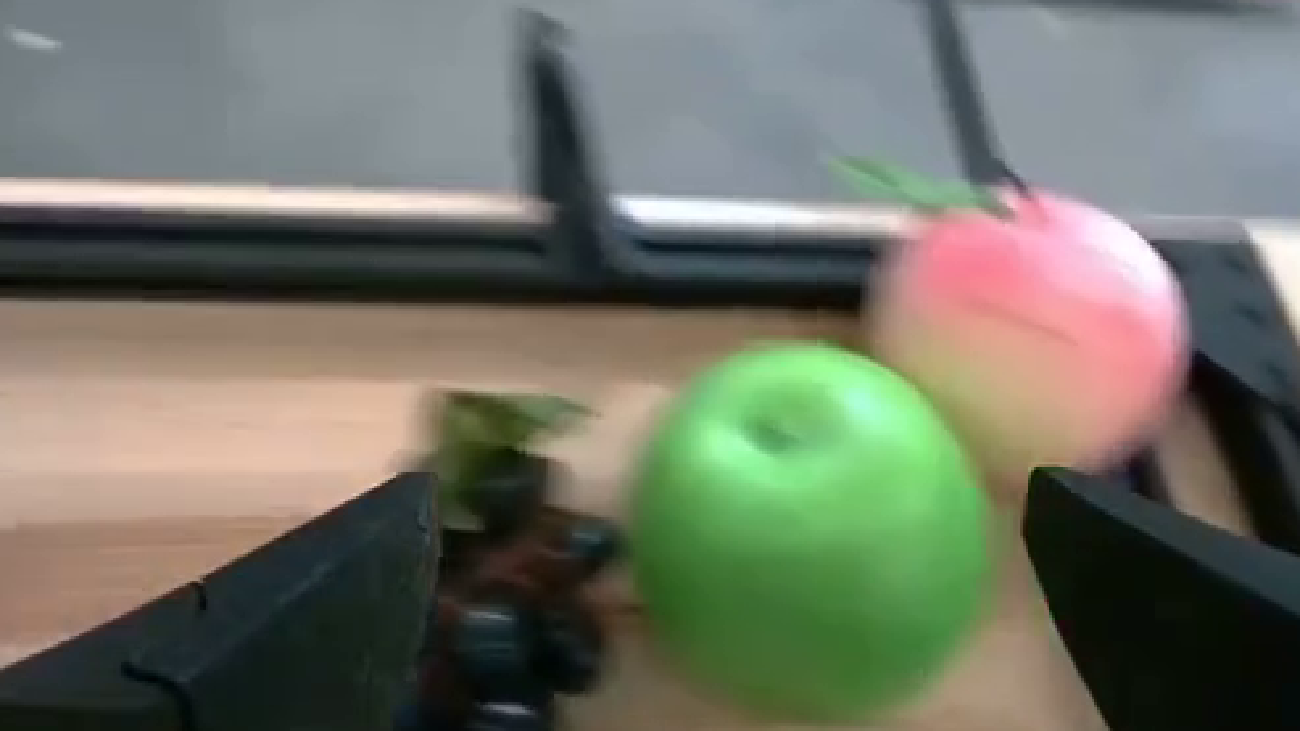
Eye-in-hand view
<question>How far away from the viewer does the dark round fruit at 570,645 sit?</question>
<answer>18.5 centimetres</answer>
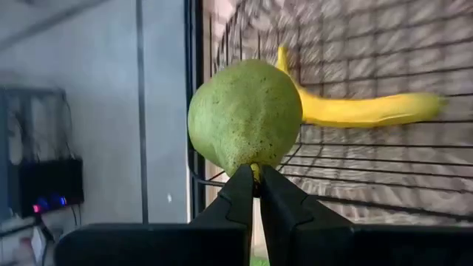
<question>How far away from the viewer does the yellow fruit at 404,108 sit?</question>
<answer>23.9 centimetres</answer>
